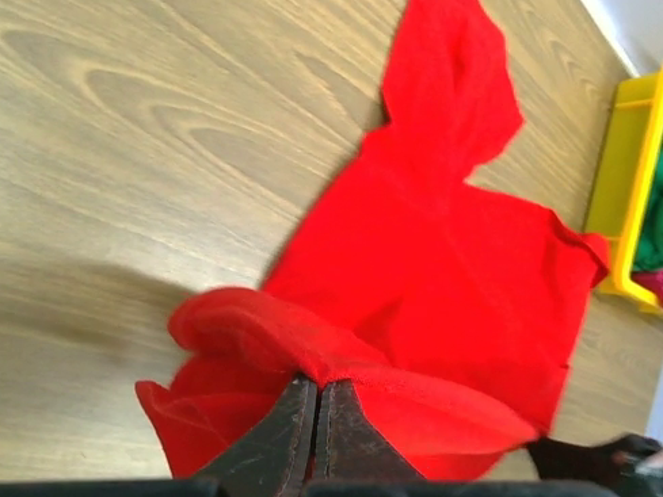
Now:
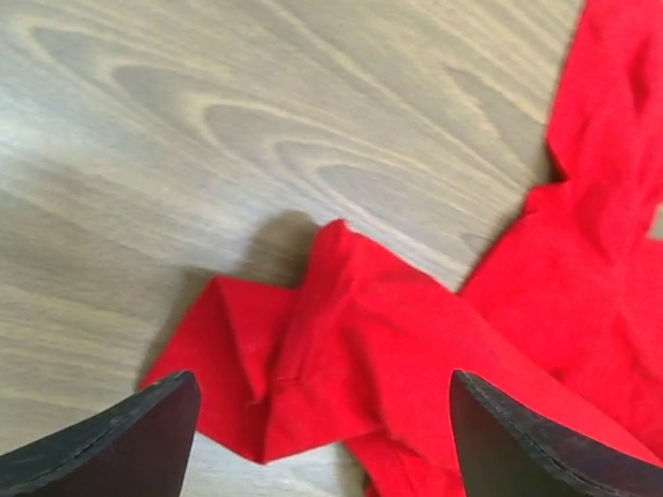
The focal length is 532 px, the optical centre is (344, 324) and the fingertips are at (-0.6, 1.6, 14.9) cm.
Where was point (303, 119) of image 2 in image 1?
[174, 88]
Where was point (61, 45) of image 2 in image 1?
out of view
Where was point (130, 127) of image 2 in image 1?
[19, 82]
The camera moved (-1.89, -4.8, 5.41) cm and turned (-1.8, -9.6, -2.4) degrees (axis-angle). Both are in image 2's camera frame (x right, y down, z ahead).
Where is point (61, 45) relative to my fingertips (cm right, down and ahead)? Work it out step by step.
In image 1: out of view, so can't triangulate
Depth ≈ 19.0 cm
Right of the camera ≈ -10.2 cm
Down from the camera ≈ -10.1 cm
Offset = (right, down, depth) − fingertips = (-10.2, -10.1, 19.0) − (-0.6, 1.6, 14.9) = (-9.6, -11.7, 4.1) cm
Is that point where the fingertips would close? no
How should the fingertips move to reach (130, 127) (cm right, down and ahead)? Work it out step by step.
In image 1: (19, 82)
Lens distortion: small
Without the rotation = (19, 82) rotated by (1.8, 9.6, 2.4) degrees = (137, 71)
Parallax in y = 71 − 127 = -56 px
Pixels from centre = 71 − 324 = -253 px
Depth = (focal length × move down − pixels from centre × move ahead) ÷ parallax = (532 × (-4.8) − (-253) × 5.41) ÷ (-56) = (-2553.6 − (-1368.73)) ÷ (-56) = -1184.87 ÷ (-56) = 21.2 cm
Right of the camera = (x − centre x) × depth ÷ focal length = (130 − 344) × 21.2 ÷ 532 = -8.5 cm
Down from the camera = (y − centre y) × depth ÷ focal length = (127 − 324) × 21.2 ÷ 532 = -7.9 cm
Offset = (right, down, depth) − fingertips = (-8.5, -7.9, 21.2) − (-0.6, 1.6, 14.9) = (-7.9, -9.5, 6.3) cm
Is that point where the fingertips would close? no
